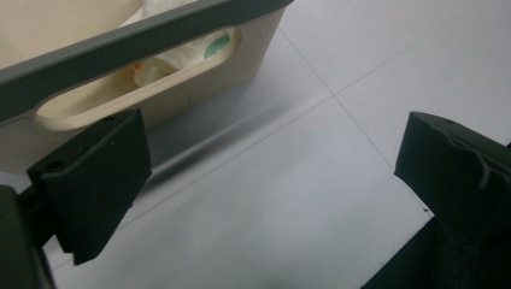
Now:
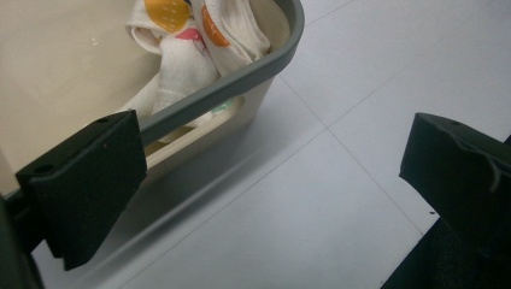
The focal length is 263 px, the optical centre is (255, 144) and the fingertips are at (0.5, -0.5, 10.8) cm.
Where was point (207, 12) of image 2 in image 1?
out of view
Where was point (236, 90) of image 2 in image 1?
[229, 19]
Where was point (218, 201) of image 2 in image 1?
[208, 162]
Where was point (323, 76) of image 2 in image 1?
[333, 40]
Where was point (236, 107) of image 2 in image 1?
[233, 48]
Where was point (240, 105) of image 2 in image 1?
[237, 45]
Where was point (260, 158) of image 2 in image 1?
[259, 120]
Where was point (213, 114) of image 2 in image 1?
[206, 57]
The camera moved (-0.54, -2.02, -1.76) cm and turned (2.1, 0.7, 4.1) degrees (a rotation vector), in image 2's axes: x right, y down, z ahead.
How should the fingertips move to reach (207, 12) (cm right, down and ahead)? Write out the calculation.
Match in image 1: out of view, so can't triangulate
Depth by eye ≈ 14.2 cm
Right of the camera = (x − centre x) × depth / focal length = (207 − 255) × 14.2 / 263 = -2.6 cm
Down from the camera = (y − centre y) × depth / focal length = (12 − 144) × 14.2 / 263 = -7.1 cm
From the fingertips = (right, down, depth) − fingertips = (-2.6, -7.1, 14.2) − (0.5, -0.5, 10.8) = (-3.1, -6.6, 3.4) cm
Between the fingers? no
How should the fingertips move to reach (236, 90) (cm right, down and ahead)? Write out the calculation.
Match in image 1: (229, 19)
Lens distortion: small
Without the rotation = (229, 19) rotated by (-2.1, -0.7, -4.1) degrees = (218, 33)
Disparity in y = 33 − 90 = -57 px
Pixels from centre = 33 − 144 = -111 px
Depth = (focal length × move down − pixels from centre × move ahead) / disparity = (263 × (-2.02) − (-111) × (-1.76)) / (-57) = (-531.26 − 195.36) / (-57) = -726.62 / (-57) = 12.7 cm
Right of the camera = (x − centre x) × depth / focal length = (236 − 255) × 12.7 / 263 = -0.9 cm
Down from the camera = (y − centre y) × depth / focal length = (90 − 144) × 12.7 / 263 = -2.6 cm
From the fingertips = (right, down, depth) − fingertips = (-0.9, -2.6, 12.7) − (0.5, -0.5, 10.8) = (-1.4, -2.1, 1.9) cm
Between the fingers? no
